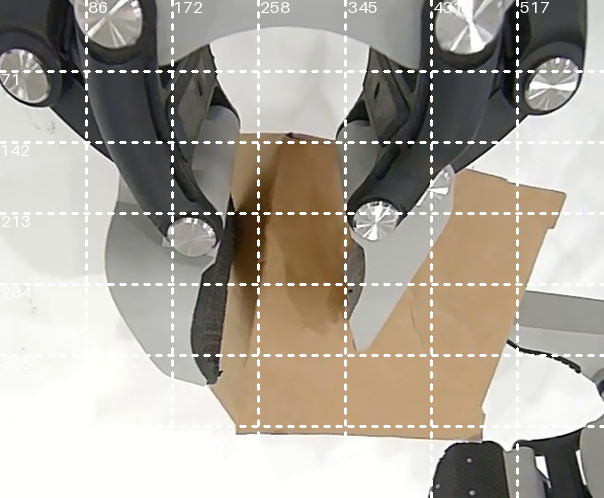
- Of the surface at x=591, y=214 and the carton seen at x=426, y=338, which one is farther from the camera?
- It's the surface at x=591, y=214.
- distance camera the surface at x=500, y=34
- Looks like 7.0 centimeters.
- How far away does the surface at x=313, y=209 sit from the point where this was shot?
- 12.3 centimeters from the camera.
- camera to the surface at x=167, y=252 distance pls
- Its depth is about 9.7 centimeters.
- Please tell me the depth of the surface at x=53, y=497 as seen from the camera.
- About 18.7 centimeters from the camera.
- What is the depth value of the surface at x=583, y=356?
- Close to 15.0 centimeters.
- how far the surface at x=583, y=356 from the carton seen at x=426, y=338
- Best guess: 5.4 centimeters.
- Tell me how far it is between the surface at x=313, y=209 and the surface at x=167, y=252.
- approx 4.1 centimeters
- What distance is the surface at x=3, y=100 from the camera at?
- Estimated at 15.4 centimeters.
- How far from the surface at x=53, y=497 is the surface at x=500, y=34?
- Looks like 21.9 centimeters.
